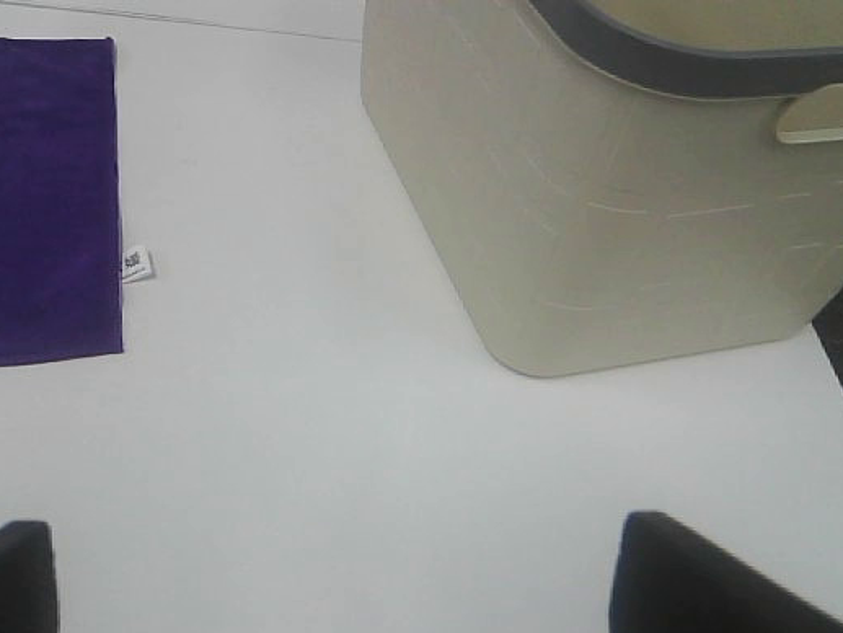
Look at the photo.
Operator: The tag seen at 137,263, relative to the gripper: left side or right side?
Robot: left
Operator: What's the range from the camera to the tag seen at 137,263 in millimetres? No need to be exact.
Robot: approx. 488 millimetres
